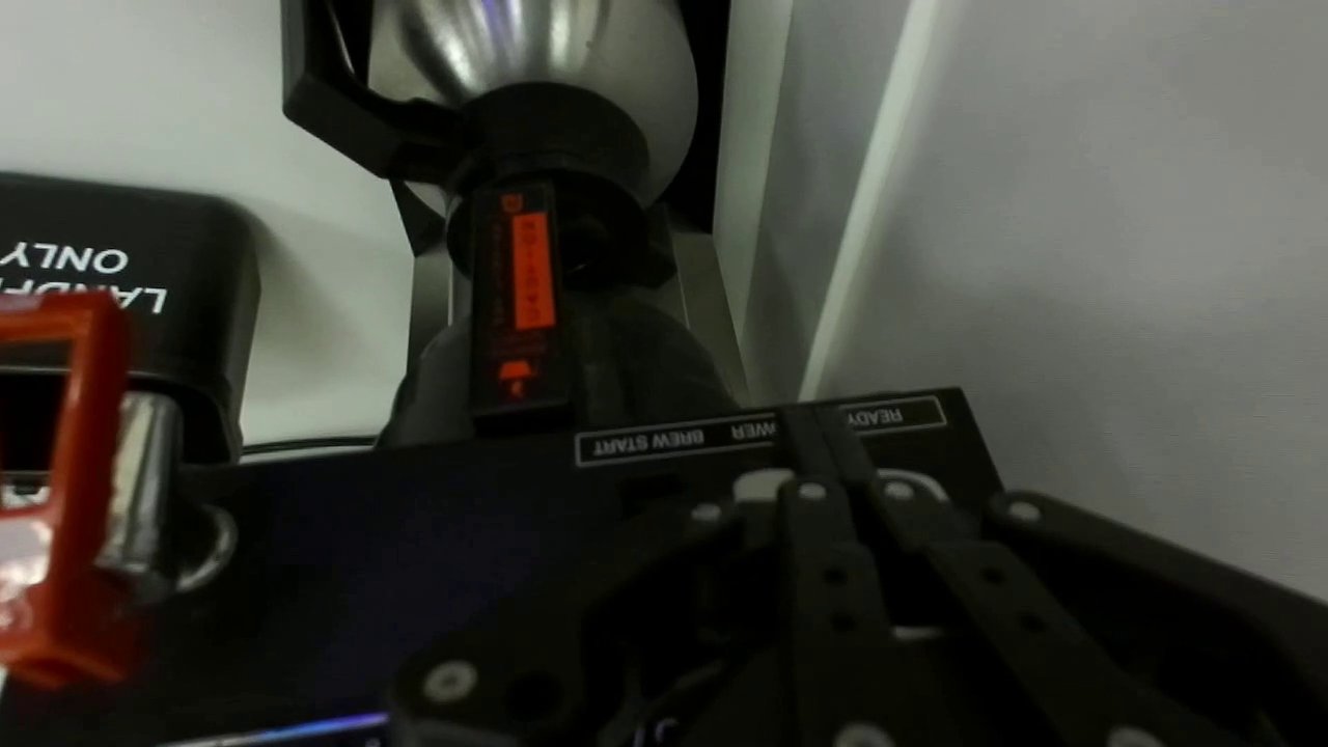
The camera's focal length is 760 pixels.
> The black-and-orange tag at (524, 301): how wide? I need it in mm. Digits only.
22
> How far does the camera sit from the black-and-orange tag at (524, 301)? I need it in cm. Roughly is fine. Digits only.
20
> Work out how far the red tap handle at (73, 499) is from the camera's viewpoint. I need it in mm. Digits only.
121
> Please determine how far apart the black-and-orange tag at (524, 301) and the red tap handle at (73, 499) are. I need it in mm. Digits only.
106
